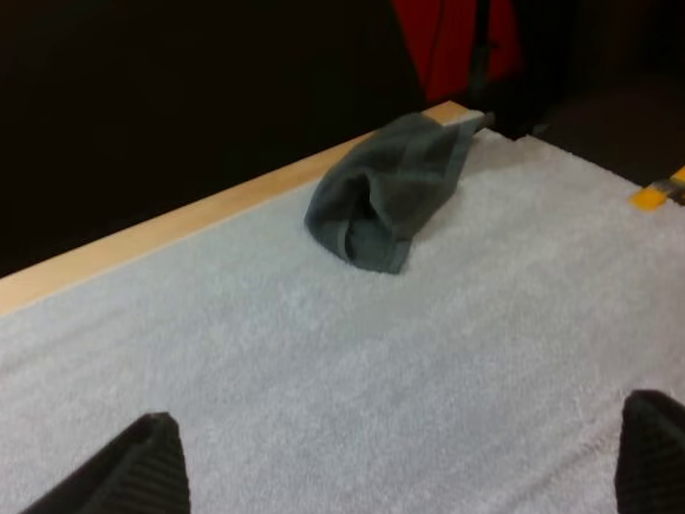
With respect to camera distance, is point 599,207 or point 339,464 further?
point 599,207

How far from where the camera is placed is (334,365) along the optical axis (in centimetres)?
44.7

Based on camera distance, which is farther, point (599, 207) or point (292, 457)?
point (599, 207)

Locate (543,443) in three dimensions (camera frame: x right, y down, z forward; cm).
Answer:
(10.8, 10.0, 38.2)

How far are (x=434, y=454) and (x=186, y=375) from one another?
0.541ft

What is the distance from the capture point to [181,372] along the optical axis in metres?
0.455

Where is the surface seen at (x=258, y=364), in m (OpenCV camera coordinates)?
(-0.053, 0.068, 0.454)

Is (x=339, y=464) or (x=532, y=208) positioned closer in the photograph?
(x=339, y=464)

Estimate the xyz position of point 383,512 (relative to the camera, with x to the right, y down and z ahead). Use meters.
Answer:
(0.020, 0.128, 0.360)

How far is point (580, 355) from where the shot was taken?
43.4 cm

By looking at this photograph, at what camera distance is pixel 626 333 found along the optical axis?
0.444 metres

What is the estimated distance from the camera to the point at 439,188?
0.565m

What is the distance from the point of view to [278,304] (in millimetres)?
503

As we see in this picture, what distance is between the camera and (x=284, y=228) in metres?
0.587

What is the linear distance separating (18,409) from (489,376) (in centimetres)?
28.4

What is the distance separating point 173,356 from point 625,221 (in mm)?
345

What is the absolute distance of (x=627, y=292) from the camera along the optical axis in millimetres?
477

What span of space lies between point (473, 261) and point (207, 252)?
0.206m

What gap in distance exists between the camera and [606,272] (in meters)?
0.496

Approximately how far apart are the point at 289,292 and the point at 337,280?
0.035 metres

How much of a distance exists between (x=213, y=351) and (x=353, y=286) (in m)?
0.109
